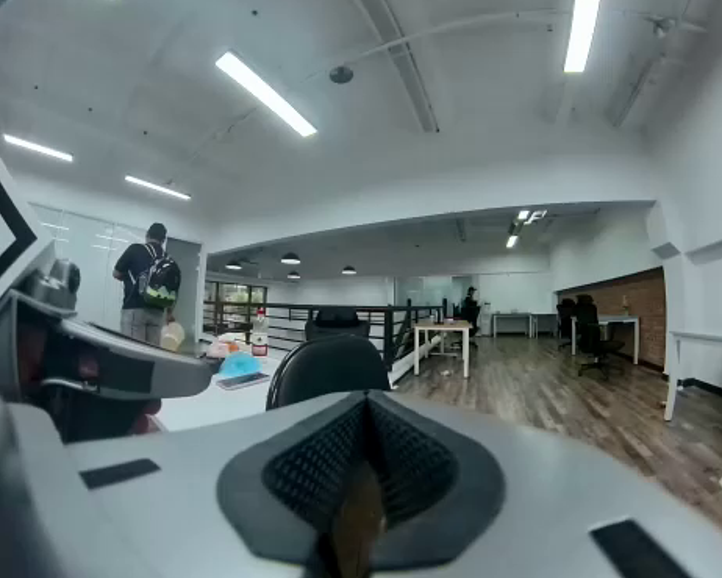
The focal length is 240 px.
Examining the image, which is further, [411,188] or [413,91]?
[411,188]

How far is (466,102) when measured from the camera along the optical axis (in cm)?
234.7

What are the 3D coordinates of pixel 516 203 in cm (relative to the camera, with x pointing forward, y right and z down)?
(239.1, 183.8, -99.5)

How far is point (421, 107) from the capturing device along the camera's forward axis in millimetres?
2460

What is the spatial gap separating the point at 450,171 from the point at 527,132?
1.177 meters

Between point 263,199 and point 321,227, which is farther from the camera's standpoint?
point 263,199

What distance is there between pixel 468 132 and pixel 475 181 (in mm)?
797

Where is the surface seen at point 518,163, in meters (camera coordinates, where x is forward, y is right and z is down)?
(2.387, 1.953, -1.550)

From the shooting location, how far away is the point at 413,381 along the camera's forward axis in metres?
3.099

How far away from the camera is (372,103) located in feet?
8.504

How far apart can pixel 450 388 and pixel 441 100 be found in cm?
365.5

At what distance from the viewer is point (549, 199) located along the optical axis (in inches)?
86.71

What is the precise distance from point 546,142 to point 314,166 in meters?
3.607

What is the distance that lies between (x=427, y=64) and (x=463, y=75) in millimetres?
444

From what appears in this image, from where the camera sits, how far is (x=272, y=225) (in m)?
4.345

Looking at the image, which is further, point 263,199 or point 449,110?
point 263,199

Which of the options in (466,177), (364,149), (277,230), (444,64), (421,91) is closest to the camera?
(444,64)

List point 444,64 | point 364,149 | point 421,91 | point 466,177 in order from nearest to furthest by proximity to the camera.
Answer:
point 444,64, point 421,91, point 466,177, point 364,149

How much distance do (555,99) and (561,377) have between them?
361.9 cm

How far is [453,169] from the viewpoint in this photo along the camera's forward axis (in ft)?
9.134

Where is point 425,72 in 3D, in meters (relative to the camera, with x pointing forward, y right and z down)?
(2.015, 0.723, -2.421)

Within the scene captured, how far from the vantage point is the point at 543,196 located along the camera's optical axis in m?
2.237

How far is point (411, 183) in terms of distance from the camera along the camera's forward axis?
10.039 feet
